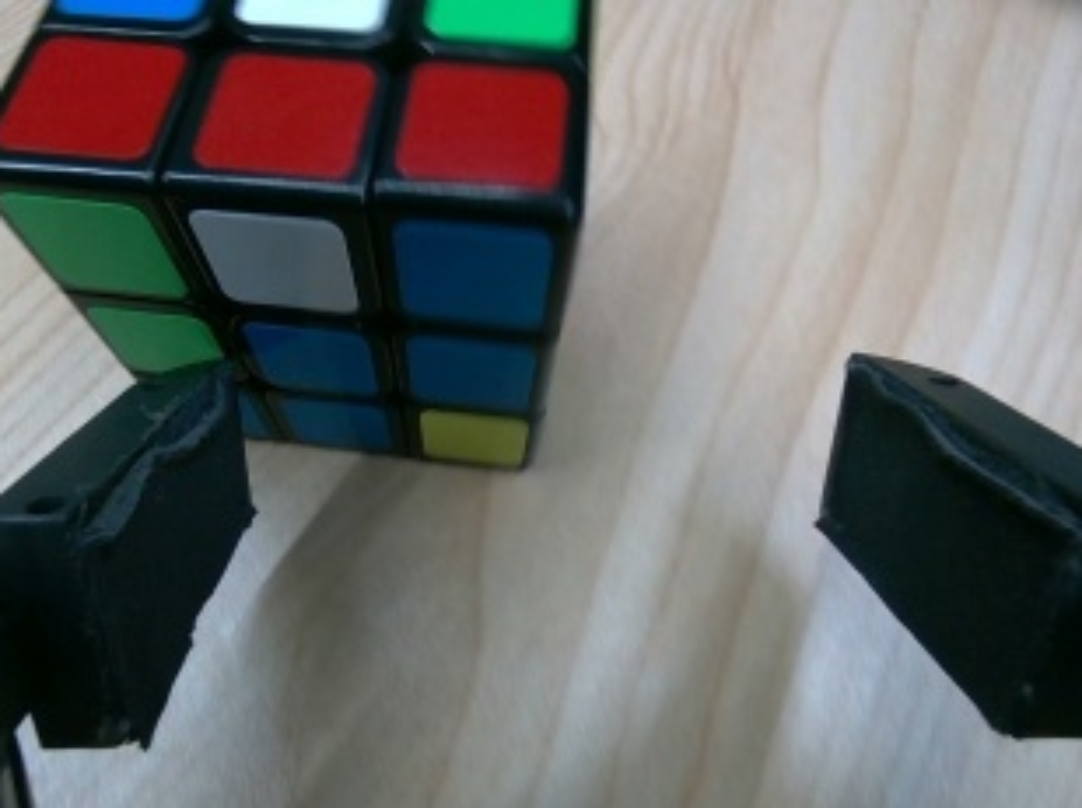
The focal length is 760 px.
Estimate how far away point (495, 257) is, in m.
0.073
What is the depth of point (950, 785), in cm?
9.9
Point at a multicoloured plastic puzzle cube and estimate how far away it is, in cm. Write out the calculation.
Pixel: (278, 169)
Edge pixels: (3, 216), (577, 235)
Apparent span = sqrt((577 - 3)^2 + (235 - 216)^2) = 574 px
Physical span ≈ 5.3 cm
Distance from the camera = focal length * physical span / apparent span = 760 * 5.3 / 574 = 7.0 cm
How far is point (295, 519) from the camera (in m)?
0.111
